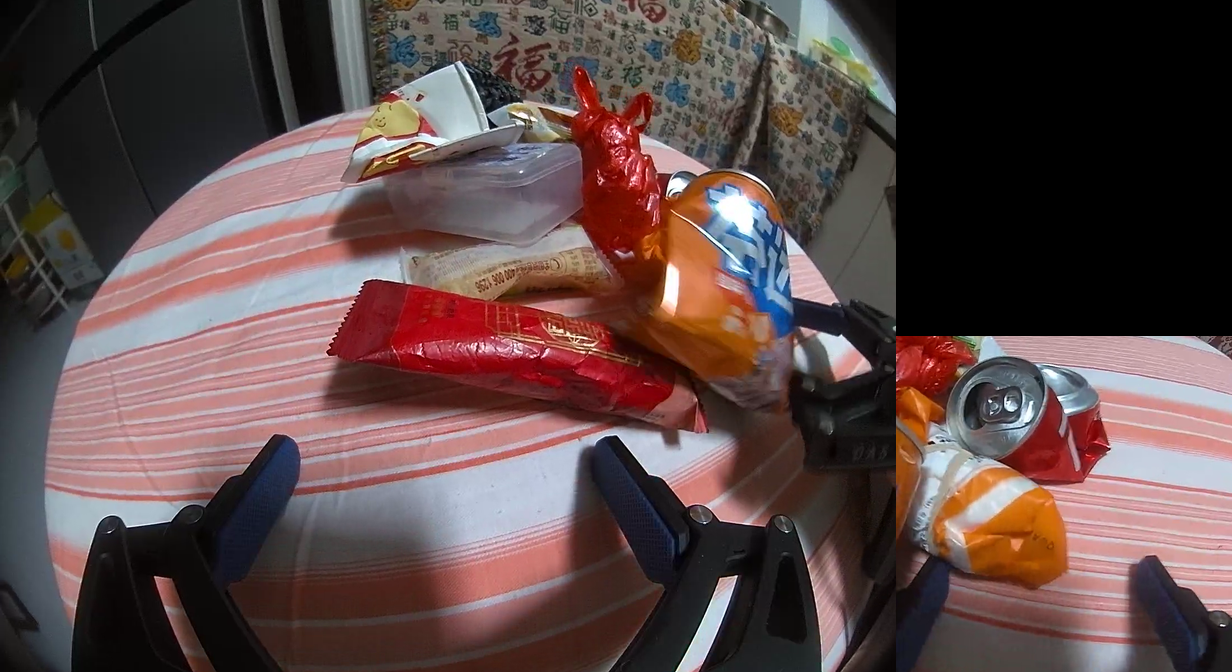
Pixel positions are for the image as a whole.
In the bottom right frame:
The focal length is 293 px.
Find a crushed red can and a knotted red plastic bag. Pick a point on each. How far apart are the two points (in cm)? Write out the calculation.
Crushed red can: at (1037, 422), depth ≈ 12.4 cm
Knotted red plastic bag: at (919, 351), depth ≈ 12.5 cm
Gap in the image plane ≈ 6.9 cm
Depth gap = 12.5 − 12.4 = 0.1 cm
Total distance = √(gap in the image plane² + depth gap²) = √(6.9² + 0.1²) = 6.9 cm
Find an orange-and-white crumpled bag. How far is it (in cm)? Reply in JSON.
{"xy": [999, 522], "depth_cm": 9.7}
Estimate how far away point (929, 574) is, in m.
0.094
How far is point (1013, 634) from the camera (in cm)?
10.1
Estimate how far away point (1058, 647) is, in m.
0.098
